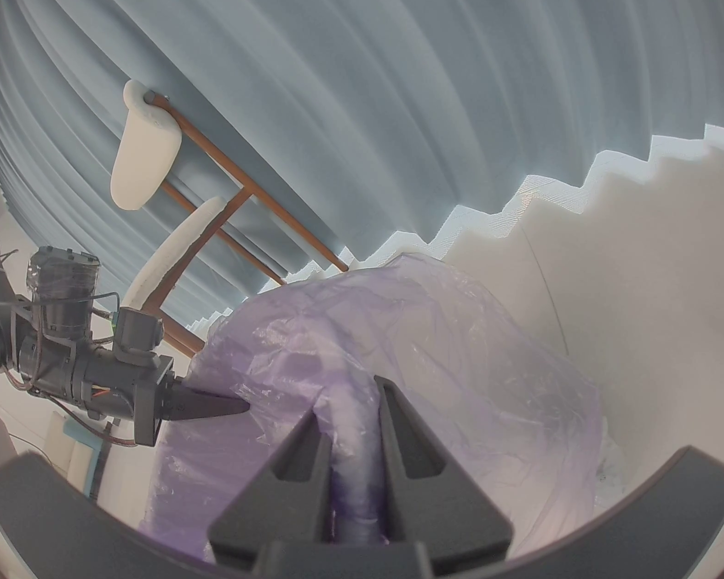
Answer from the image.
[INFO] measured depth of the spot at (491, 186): 43.3 centimetres
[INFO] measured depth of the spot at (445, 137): 41.1 centimetres
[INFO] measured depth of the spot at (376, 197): 60.2 centimetres
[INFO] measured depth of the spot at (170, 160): 49.9 centimetres
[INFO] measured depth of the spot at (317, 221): 68.2 centimetres
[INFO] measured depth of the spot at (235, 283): 96.7 centimetres
